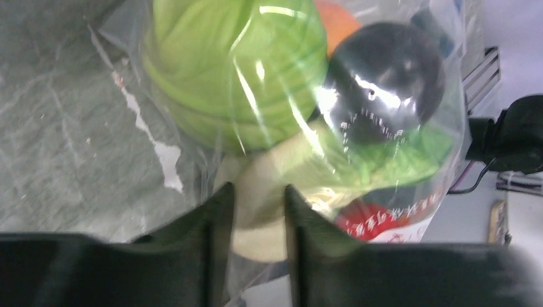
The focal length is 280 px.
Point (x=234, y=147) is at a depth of 5.6 in.
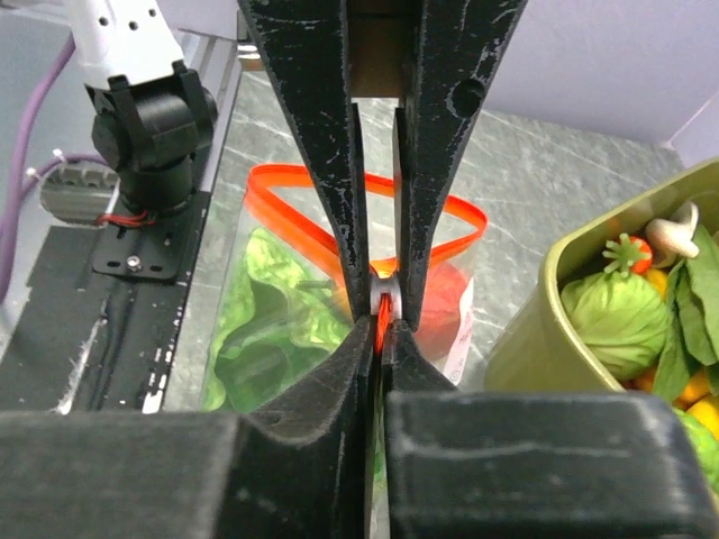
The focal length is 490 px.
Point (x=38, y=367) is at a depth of 15.4 in.
